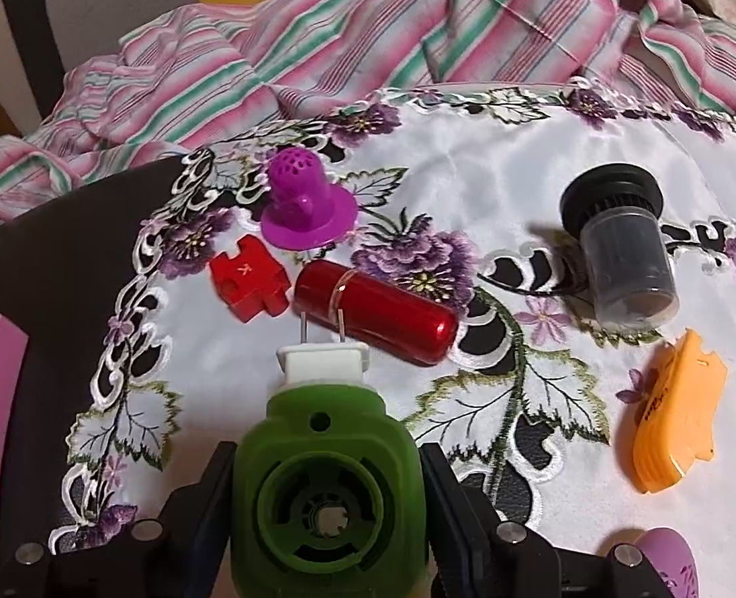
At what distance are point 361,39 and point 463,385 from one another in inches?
17.38

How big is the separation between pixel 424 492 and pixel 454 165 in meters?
0.207

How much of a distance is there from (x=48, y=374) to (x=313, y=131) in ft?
0.818

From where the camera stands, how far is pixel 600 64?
331mm

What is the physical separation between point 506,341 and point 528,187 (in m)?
0.110

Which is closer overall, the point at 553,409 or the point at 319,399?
the point at 319,399

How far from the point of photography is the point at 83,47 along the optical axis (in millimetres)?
619

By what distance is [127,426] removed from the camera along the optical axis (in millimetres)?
163

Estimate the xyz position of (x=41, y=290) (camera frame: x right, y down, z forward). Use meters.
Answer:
(-0.256, -0.014, 0.251)

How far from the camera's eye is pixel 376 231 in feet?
0.718

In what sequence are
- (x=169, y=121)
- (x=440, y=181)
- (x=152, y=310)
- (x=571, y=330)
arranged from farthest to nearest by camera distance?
(x=169, y=121) → (x=440, y=181) → (x=152, y=310) → (x=571, y=330)

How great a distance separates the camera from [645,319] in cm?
15.2

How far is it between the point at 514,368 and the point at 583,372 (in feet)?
0.106

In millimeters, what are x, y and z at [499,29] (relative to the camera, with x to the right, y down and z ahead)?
(150, -298, 367)

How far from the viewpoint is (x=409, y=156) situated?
0.257m

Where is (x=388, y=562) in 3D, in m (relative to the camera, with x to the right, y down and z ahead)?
(0.006, 0.059, 0.079)

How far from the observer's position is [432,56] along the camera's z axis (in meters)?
0.417

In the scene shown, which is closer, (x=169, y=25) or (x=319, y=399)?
(x=319, y=399)

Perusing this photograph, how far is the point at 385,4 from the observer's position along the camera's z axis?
407 mm

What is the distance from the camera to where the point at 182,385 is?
0.173 meters

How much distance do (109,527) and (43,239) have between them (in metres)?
0.303

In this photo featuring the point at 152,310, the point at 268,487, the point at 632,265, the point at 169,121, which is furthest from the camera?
the point at 169,121

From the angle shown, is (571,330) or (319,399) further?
(571,330)
